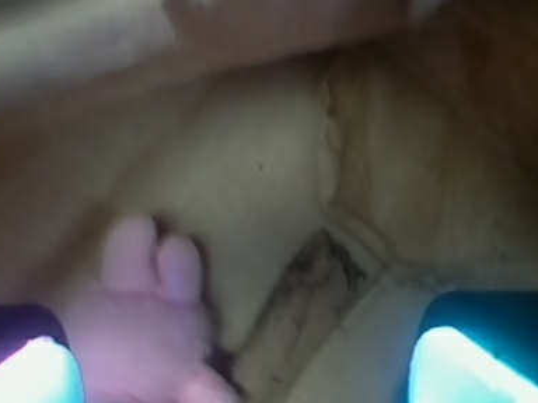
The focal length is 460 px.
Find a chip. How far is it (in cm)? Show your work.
Location: (296, 315)
Opposite edges: (239, 395), (348, 253)
Apparent size = sqrt((348 - 239)^2 + (395 - 253)^2) = 179 px
True size: about 5.4 cm
Distance = focal length * true size / apparent size = 460 * 5.4 / 179 = 13.9 cm
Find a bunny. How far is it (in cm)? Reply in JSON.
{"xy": [154, 322], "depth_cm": 12.4}
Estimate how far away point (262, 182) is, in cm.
14.8
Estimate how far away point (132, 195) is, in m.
0.144
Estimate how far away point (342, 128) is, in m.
0.134
